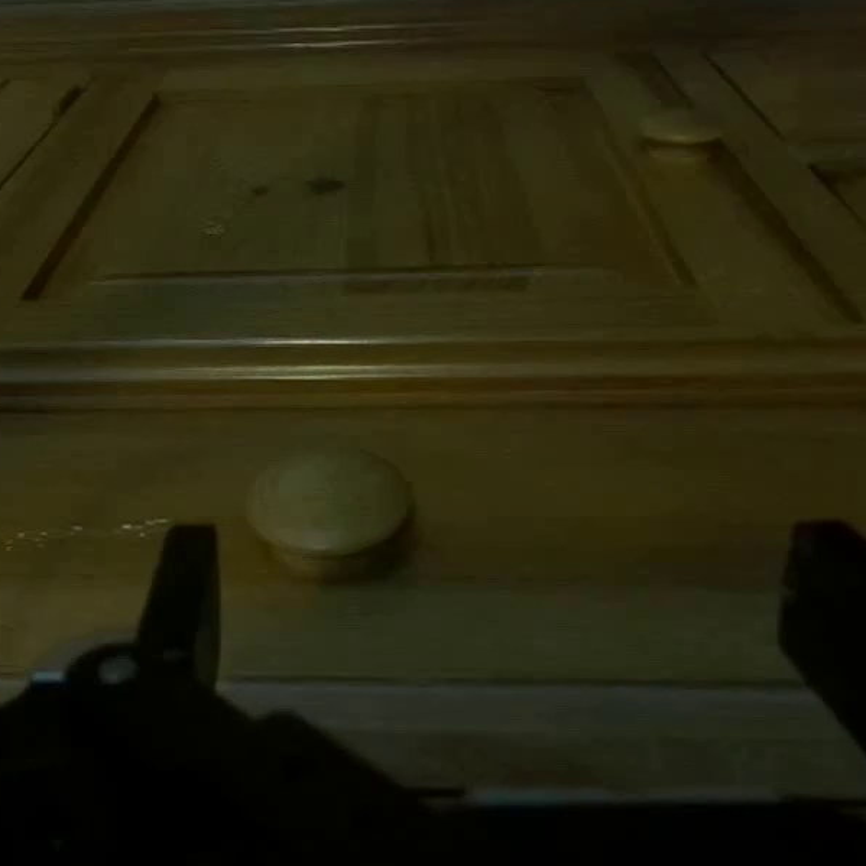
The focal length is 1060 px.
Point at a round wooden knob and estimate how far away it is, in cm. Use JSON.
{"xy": [330, 505], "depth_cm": 28.8}
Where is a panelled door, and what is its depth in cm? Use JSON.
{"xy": [375, 195], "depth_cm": 53.0}
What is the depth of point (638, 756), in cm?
23.6
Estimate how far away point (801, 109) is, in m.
0.597
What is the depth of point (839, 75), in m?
0.644
